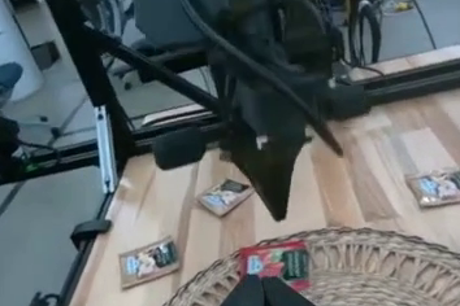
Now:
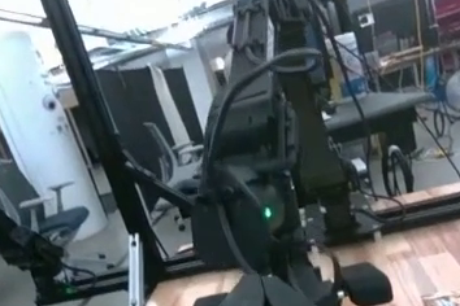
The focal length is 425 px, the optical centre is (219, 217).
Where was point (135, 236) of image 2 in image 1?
[102, 109]
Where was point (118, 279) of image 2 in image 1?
[86, 154]
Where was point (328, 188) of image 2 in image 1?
[311, 56]
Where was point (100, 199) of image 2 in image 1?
[32, 52]
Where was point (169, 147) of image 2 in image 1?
out of view
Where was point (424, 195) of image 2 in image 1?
[404, 64]
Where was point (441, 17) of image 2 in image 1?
out of view
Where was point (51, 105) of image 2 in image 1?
out of view
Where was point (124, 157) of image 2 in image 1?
[81, 15]
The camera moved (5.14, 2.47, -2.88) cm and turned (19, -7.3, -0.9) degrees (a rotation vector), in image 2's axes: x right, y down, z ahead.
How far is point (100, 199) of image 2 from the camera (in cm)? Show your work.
Same point in image 1: (32, 52)
Lens distortion: small
With the camera's turn undone = (32, 52) rotated by (-19, 7.3, 0.9) degrees = (105, 202)
Shift in x = 105 - 100 = 5 px, too small to triangulate
Estimated depth ≈ 412.8 cm
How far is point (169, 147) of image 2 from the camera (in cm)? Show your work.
Same point in image 1: out of view, so can't triangulate
Estimated depth ≈ 397.7 cm
